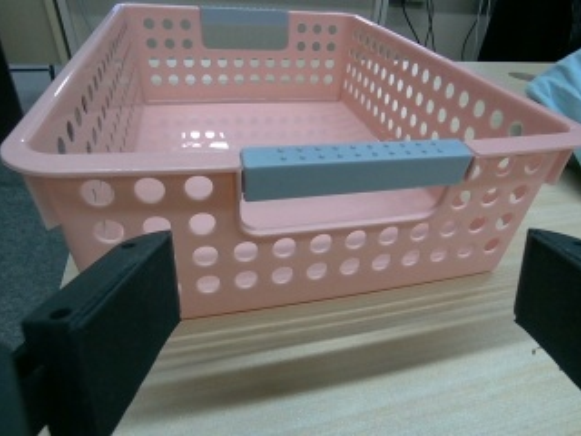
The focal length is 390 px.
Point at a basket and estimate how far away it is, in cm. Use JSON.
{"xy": [269, 131], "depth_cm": 33.0}
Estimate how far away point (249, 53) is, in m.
0.36
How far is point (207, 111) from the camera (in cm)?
35.4
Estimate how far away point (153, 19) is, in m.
0.33
